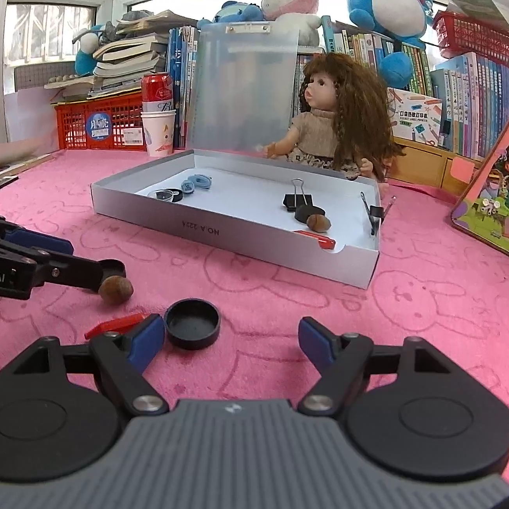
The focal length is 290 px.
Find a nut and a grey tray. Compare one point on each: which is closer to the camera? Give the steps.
Nut: pixel (115, 289), depth ≈ 18.0 cm
Grey tray: pixel (238, 231), depth ≈ 23.8 cm
Compare the depths: 18.0 < 23.8
Closer: nut
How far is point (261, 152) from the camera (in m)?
0.571
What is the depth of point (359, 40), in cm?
45.3
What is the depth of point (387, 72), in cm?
41.9
